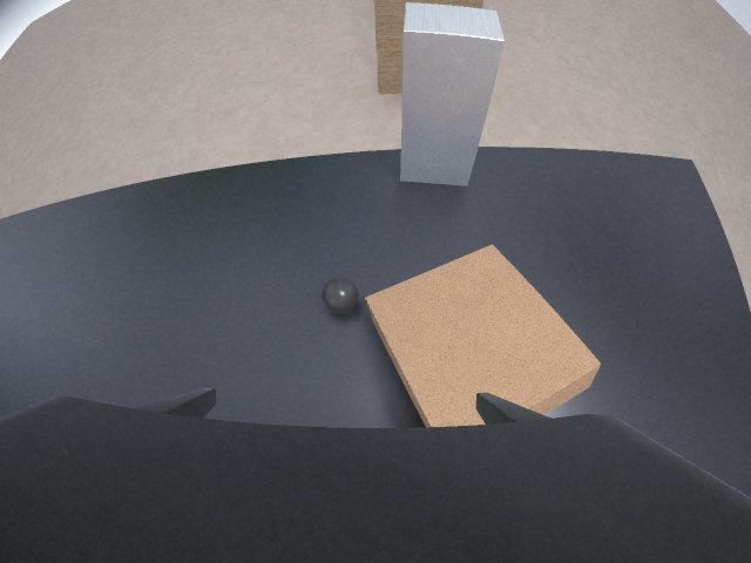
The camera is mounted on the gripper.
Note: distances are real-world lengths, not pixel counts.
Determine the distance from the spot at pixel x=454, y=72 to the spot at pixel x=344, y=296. 250 millimetres
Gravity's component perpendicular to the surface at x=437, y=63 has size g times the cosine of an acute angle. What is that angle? 90°
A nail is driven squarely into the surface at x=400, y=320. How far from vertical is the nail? 25°
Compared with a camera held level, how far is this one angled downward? 68°
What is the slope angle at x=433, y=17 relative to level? 0°
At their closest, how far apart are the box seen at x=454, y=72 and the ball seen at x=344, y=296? 159 millimetres
